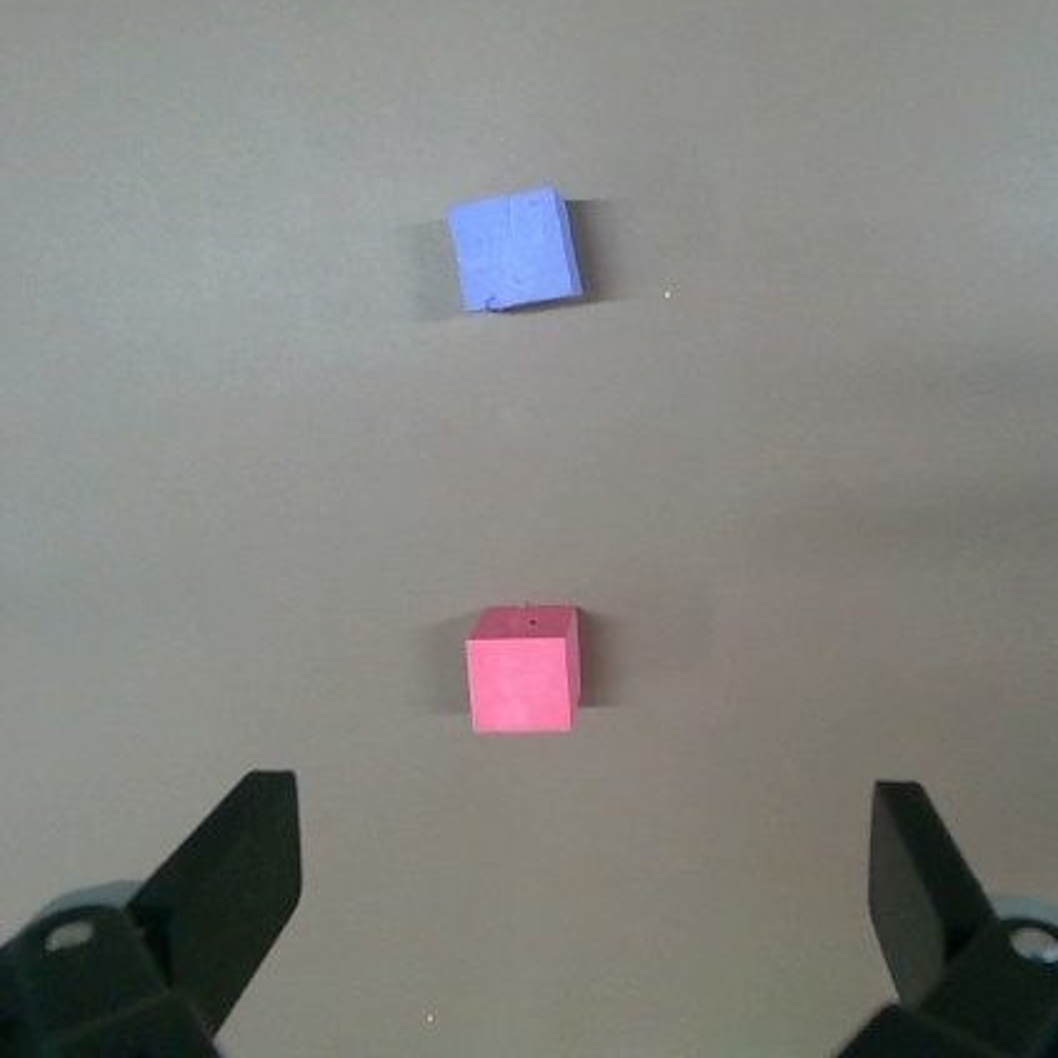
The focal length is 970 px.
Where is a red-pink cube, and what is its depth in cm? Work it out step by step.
Location: (521, 646)
Edges: (522, 606), (522, 731)
Apparent size = 731 - 606 = 125 px
True size ~ 7.8 cm
Depth = focal length * true size / apparent size = 970 * 7.8 / 125 = 60.5 cm
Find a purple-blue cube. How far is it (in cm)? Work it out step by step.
Location: (516, 238)
Edges: (458, 260), (571, 239)
Apparent size = sqrt((571 - 458)**2 + (260 - 239)**2) = 115 px
True size ~ 6.3 cm
Depth = focal length * true size / apparent size = 970 * 6.3 / 115 = 53.1 cm
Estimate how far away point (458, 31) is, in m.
0.568
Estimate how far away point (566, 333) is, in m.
0.597
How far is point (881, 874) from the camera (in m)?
0.142
